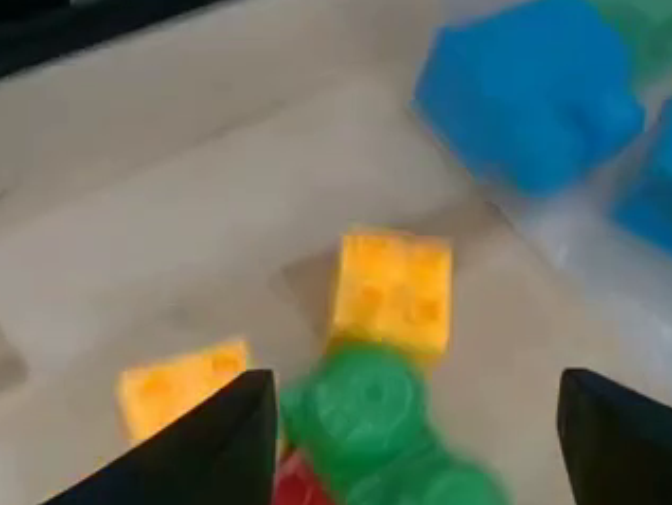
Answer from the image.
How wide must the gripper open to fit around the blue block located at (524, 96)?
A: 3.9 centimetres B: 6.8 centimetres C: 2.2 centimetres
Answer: B
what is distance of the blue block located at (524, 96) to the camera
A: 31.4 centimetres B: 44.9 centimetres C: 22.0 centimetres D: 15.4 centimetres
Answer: C
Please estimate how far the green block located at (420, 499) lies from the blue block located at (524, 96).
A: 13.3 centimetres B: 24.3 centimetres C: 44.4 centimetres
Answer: A
